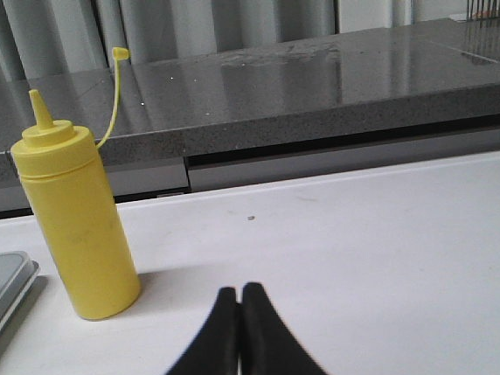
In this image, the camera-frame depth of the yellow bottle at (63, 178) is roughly 32 centimetres.
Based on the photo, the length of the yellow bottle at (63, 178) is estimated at 20 centimetres.
